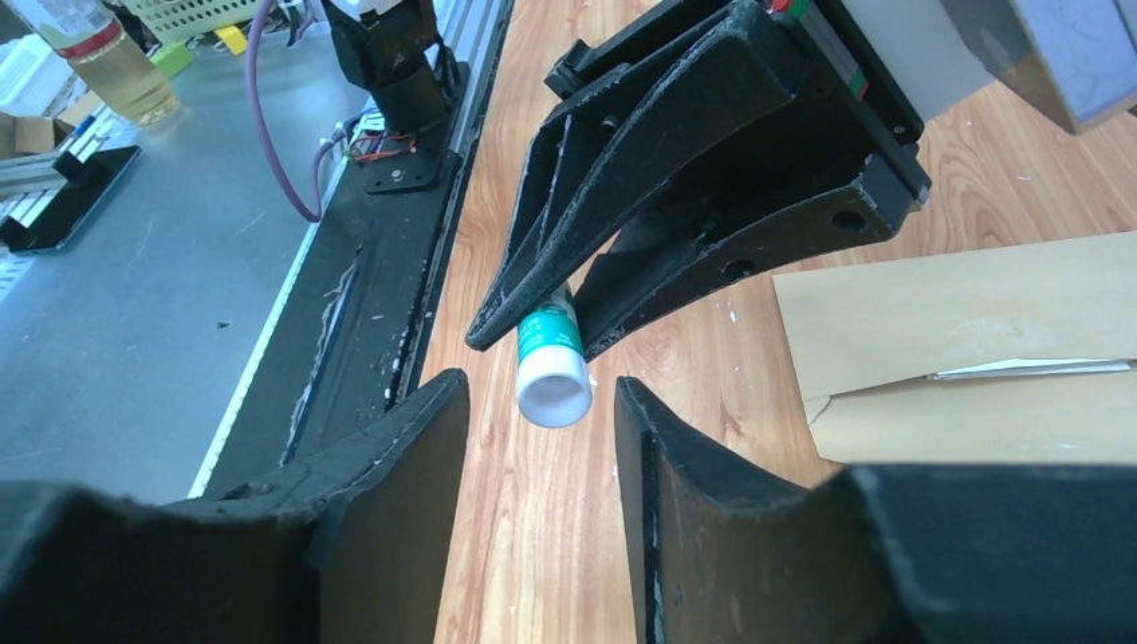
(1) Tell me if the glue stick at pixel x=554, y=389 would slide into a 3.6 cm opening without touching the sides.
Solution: yes
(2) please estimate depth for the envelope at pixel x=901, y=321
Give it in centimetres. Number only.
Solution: 33.8
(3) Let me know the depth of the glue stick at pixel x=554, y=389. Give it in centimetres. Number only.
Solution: 14.9
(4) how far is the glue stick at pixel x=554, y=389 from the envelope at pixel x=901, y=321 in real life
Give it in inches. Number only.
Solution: 10.9
